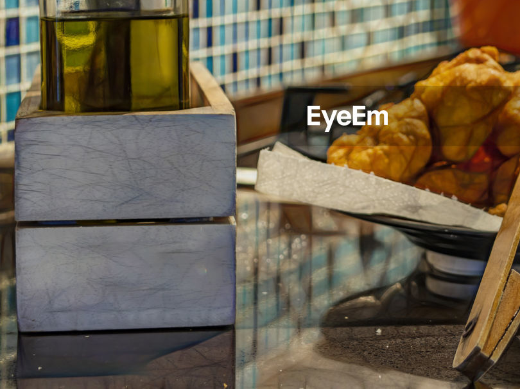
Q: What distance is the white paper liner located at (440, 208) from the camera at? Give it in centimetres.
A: 74.0
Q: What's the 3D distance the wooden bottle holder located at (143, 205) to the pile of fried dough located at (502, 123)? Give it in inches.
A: 7.9
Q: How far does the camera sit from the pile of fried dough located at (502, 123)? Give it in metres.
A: 0.759
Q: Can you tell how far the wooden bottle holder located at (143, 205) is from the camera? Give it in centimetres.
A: 68.8
